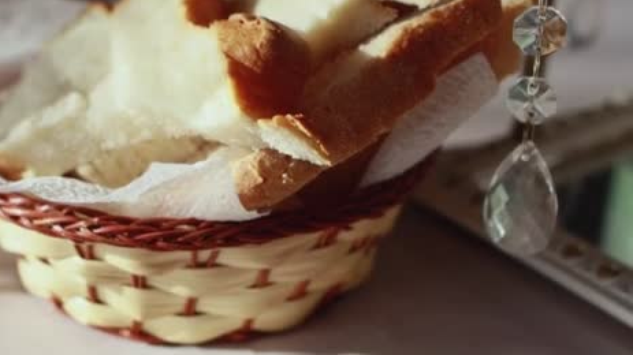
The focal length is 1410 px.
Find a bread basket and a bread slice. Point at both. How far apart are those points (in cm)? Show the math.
Bread basket: pixel (194, 262), depth ≈ 62.0 cm
Bread slice: pixel (166, 82), depth ≈ 66.2 cm
Gap across the image ≈ 8.2 cm
Depth gap = 66.2 - 62.0 = 4.2 cm
Distance = sqrt(gap across the image^2 + depth gap^2) = sqrt(8.2^2 + 4.2^2) = 9.2 cm
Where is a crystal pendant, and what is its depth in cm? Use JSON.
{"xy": [521, 202], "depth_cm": 64.1}
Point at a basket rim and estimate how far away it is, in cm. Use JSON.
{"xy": [186, 228], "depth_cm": 59.9}
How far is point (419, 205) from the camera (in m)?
0.768
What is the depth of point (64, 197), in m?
0.612
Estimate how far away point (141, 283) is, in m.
0.631
